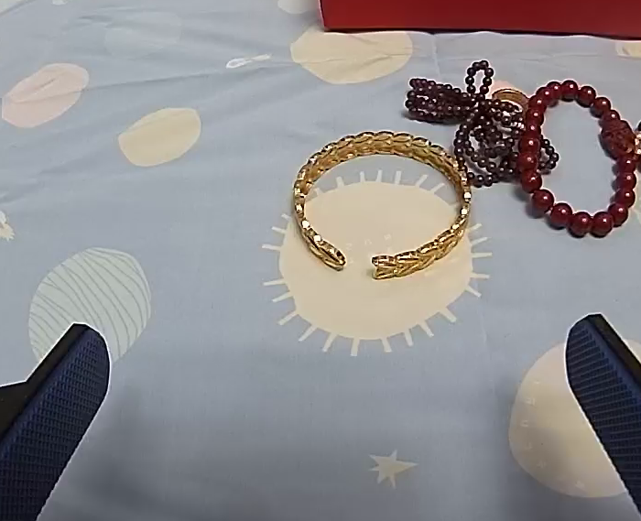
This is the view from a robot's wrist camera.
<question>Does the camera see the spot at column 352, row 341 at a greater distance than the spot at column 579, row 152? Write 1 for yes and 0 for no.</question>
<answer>0</answer>
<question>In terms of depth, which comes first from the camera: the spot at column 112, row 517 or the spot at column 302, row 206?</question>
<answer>spot at column 112, row 517</answer>
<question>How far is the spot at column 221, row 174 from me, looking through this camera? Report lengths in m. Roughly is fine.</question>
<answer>0.20</answer>
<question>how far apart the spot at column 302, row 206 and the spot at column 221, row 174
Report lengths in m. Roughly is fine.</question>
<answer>0.04</answer>
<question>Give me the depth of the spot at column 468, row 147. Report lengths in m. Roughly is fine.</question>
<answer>0.19</answer>
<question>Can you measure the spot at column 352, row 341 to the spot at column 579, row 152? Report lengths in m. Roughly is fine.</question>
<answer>0.11</answer>
